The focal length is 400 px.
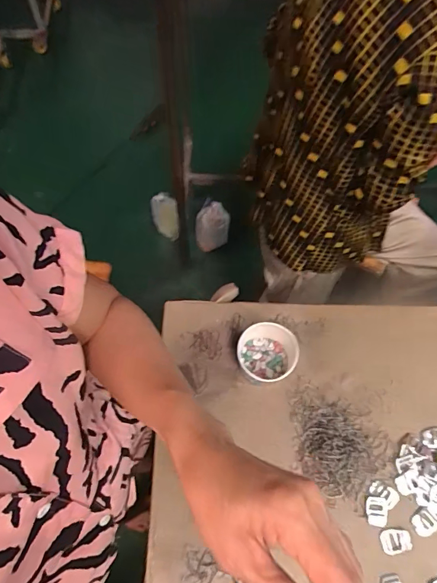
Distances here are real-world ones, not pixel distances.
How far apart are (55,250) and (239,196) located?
4.029 feet

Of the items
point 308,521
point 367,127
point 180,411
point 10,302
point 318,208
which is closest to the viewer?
point 308,521

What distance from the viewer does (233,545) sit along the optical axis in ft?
0.700

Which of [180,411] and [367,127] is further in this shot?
[367,127]

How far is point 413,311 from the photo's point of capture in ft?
2.426

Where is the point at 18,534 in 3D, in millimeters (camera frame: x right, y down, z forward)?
(-147, 178, 296)

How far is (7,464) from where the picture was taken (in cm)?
28.0

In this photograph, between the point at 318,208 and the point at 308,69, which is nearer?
the point at 308,69

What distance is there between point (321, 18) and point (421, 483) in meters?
0.700

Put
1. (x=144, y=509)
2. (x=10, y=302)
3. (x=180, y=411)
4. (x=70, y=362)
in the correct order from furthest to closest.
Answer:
(x=144, y=509)
(x=70, y=362)
(x=180, y=411)
(x=10, y=302)

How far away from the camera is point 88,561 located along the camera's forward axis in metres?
0.453

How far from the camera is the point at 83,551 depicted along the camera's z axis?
1.466ft

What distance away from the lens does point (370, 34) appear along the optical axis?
51.8 cm

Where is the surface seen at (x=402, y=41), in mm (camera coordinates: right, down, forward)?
(228, -310, 499)

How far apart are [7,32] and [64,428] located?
241.0cm

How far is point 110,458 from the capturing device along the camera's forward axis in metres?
0.475

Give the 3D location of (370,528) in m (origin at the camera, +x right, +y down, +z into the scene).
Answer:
(0.221, 0.345, 0.586)

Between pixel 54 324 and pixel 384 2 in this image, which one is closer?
pixel 54 324

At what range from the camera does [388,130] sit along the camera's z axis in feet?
1.823

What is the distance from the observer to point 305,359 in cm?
70.2

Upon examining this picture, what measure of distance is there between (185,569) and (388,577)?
284 millimetres

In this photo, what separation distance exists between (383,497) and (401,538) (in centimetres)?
5.6

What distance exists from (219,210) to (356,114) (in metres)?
1.007
